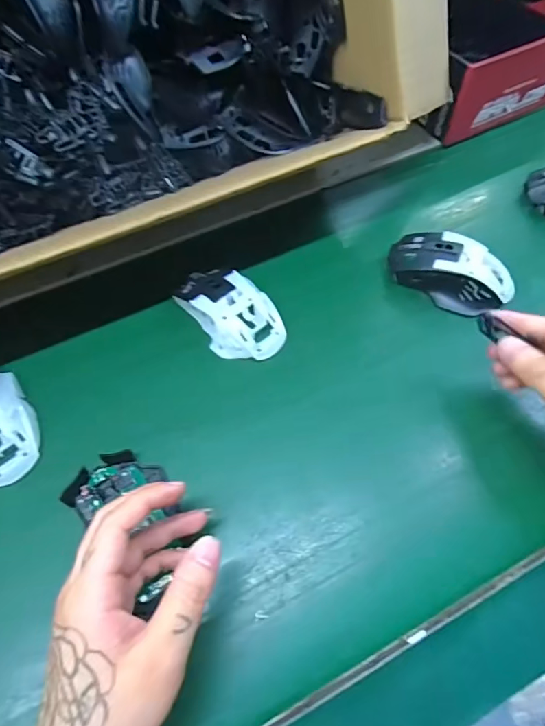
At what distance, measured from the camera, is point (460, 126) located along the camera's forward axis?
0.52m

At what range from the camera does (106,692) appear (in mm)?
201

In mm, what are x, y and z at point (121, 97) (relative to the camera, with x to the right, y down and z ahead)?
(-133, -234, 391)

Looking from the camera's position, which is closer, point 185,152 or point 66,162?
point 66,162

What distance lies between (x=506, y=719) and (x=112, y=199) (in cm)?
53.7

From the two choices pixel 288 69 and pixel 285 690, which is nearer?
pixel 285 690

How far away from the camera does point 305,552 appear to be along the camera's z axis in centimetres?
31.5

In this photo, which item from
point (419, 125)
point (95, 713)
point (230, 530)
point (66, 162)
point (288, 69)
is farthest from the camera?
point (419, 125)

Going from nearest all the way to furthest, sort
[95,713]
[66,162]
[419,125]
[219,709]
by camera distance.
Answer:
1. [95,713]
2. [219,709]
3. [66,162]
4. [419,125]

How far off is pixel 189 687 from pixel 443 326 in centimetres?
34.0

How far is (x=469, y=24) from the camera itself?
0.62 metres

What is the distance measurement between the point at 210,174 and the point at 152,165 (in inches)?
2.12

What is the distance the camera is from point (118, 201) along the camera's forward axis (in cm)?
38.0

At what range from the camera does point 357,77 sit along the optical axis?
39.4 cm

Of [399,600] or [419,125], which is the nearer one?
[399,600]

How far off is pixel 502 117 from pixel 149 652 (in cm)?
64.5

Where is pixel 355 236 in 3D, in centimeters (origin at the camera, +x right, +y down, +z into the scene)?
(9.0, -13.7, 48.2)

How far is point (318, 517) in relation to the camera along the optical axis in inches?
12.97

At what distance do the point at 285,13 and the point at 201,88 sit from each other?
0.328 ft

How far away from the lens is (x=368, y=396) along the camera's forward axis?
1.240 ft

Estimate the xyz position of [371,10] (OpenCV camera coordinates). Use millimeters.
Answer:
(79, -280, 354)

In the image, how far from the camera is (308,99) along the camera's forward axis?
1.425 ft

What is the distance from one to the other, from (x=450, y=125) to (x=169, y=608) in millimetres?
559
